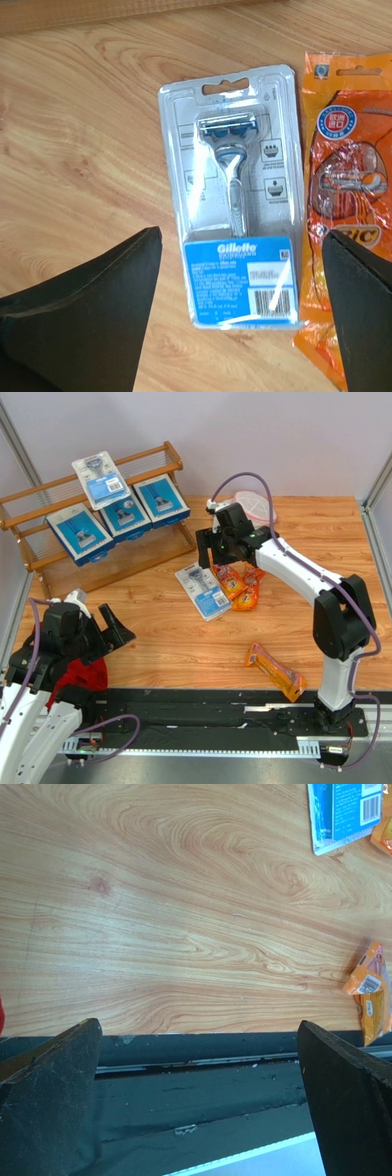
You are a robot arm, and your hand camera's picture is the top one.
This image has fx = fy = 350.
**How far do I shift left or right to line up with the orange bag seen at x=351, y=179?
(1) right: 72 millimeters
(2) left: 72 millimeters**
(1) right: 72 millimeters

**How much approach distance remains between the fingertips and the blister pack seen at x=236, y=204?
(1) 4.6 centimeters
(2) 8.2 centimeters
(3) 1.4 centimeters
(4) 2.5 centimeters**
(2) 8.2 centimeters

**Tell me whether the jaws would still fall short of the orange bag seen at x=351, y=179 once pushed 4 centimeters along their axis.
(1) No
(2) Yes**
(2) Yes

